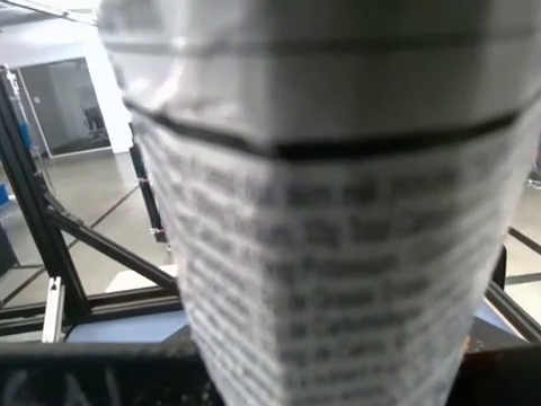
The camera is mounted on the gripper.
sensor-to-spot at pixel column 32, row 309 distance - 0.72 metres
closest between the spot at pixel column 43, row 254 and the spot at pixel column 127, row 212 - The spot at pixel column 43, row 254
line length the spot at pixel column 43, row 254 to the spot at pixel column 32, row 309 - 0.18 metres
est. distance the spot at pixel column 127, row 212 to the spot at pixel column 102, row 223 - 0.28 metres
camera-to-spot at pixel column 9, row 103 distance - 0.56 metres
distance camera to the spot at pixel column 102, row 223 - 3.55 metres
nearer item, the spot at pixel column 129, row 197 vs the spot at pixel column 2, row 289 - The spot at pixel column 2, row 289
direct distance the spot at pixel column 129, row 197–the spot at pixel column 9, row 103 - 3.71 metres
